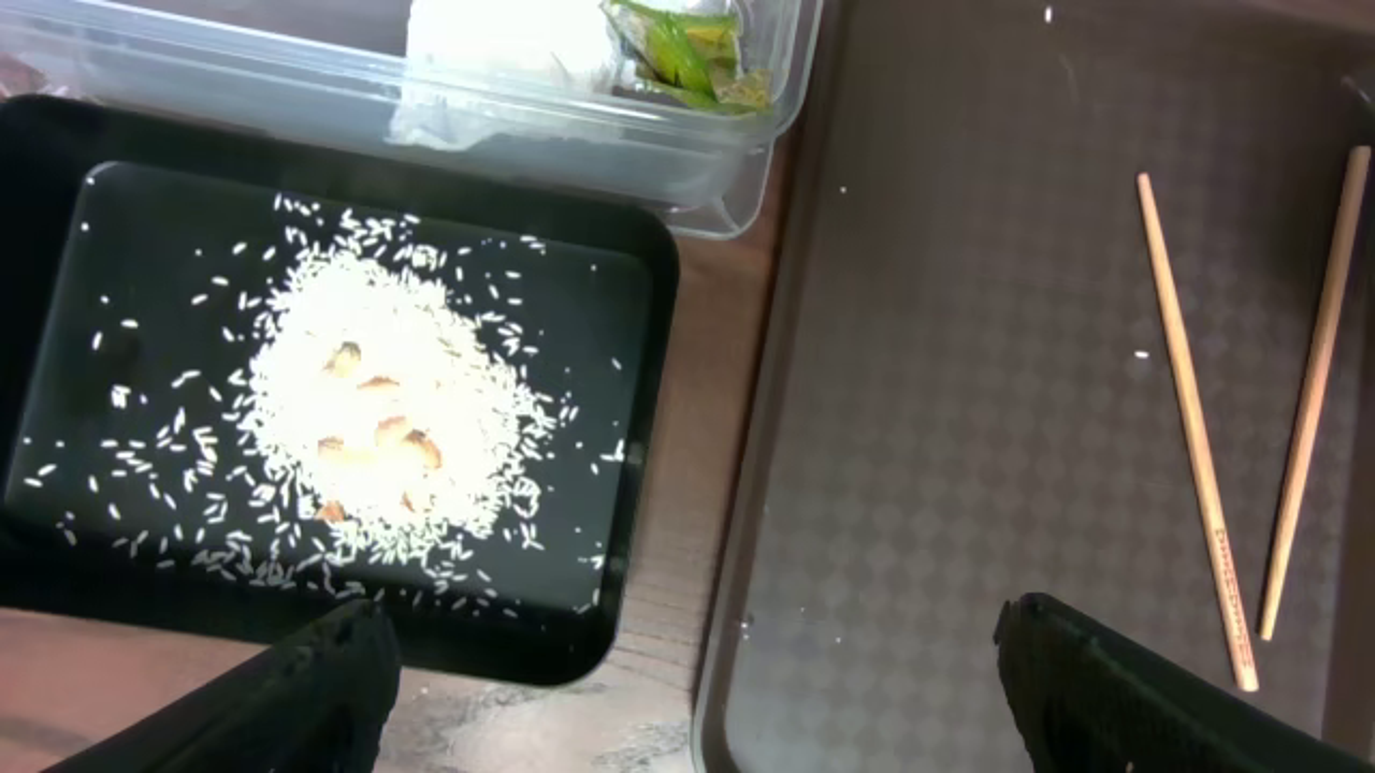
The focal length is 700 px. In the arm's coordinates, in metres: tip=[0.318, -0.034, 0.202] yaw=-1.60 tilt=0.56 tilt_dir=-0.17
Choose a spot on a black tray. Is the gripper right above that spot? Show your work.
Black tray: pixel (136, 192)
Going straight down, the gripper lands at: (645, 512)
Offset right in the image ~ -0.223 m
Offset up in the image ~ 0.137 m
Image right, in the arm's axes = (cos(yaw), sin(yaw)) = (cos(-1.60), sin(-1.60)) = (-0.029, -1.000)
Image up, in the arm's axes = (-sin(yaw), cos(yaw)) = (1.000, -0.029)
Move = offset right * image right + offset up * image up = -0.223 * (-0.029, -1.000) + 0.137 * (1.000, -0.029) = (0.143, 0.219) m
Goal = tip + move = (0.318, -0.034) + (0.143, 0.219) = (0.461, 0.185) m
Distance to move = sqrt(0.143**2 + 0.219**2) = 0.262 m
Lined up (within 0.02 m)? 0.262 >= 0.02, so no
